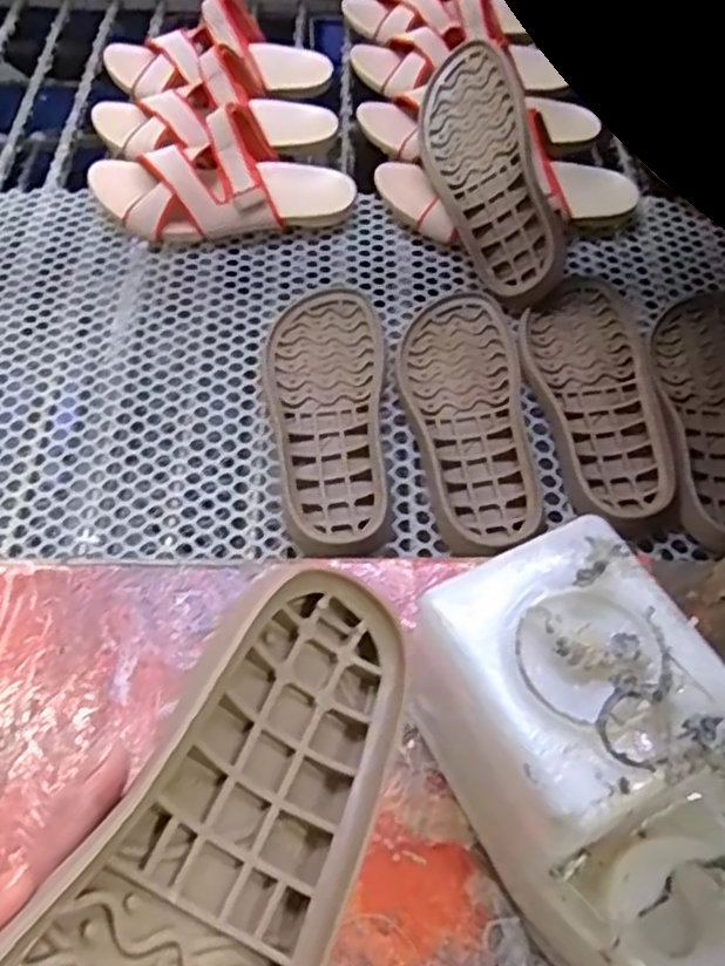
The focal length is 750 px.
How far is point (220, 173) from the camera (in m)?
0.64
